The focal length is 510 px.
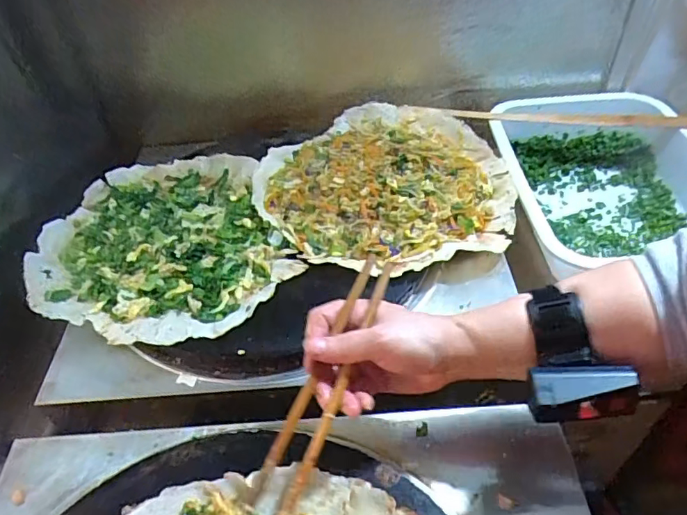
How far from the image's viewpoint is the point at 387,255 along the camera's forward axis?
554 millimetres

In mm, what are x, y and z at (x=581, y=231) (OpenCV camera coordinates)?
(304, -33, 657)

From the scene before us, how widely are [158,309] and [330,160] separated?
0.292m

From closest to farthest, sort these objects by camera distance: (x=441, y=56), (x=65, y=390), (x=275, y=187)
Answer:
(x=65, y=390) < (x=275, y=187) < (x=441, y=56)

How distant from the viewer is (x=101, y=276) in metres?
0.554

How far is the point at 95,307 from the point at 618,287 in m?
0.472

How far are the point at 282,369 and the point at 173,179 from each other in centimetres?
32.5

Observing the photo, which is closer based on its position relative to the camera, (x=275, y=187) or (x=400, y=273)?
(x=400, y=273)

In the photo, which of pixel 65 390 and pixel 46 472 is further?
pixel 65 390

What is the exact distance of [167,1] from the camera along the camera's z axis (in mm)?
685

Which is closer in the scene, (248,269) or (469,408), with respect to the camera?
(469,408)

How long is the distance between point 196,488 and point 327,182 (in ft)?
1.249

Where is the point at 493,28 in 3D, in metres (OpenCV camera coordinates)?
(0.200, -0.304, 0.685)

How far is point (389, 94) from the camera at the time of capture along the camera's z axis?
77.6cm

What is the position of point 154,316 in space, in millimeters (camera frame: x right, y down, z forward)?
(-189, 59, 515)

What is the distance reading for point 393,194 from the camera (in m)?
0.608

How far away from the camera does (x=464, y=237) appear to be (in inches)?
22.53

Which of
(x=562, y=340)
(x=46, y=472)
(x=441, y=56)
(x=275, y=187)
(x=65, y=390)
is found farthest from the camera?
(x=441, y=56)

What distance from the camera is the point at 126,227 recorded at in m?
0.614

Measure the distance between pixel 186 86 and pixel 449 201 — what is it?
0.425m

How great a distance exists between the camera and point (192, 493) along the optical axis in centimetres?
37.8

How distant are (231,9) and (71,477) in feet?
1.875

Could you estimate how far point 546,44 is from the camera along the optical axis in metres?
0.710
